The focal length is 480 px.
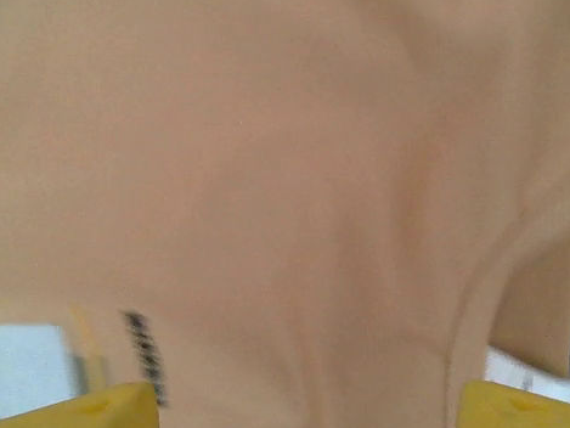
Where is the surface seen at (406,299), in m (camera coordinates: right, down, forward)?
(0.045, 0.031, 0.172)

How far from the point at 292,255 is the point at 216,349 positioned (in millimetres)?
49

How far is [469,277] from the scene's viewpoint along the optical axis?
0.548 feet

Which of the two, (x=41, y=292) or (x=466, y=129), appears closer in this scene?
(x=466, y=129)

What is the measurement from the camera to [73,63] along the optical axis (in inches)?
7.26

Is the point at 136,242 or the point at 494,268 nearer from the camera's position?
the point at 494,268

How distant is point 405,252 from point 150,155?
4.02 inches

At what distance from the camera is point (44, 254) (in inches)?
7.70

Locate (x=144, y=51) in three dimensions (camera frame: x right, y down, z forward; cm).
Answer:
(-5.2, -6.0, 17.9)

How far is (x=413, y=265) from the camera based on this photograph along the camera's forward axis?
0.558ft

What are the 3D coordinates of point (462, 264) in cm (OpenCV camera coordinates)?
(6.4, 1.8, 16.7)

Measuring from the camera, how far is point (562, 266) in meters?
0.161

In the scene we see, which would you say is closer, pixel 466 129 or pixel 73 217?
pixel 466 129

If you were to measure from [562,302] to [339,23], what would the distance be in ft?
0.411

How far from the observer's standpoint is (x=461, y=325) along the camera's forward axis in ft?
0.555

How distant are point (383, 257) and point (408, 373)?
45mm

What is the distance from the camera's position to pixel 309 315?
179mm

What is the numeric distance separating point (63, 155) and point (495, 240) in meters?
0.166

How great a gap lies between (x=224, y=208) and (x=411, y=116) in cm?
7.6

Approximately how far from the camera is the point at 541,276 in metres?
0.163

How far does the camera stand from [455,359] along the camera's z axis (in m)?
0.171
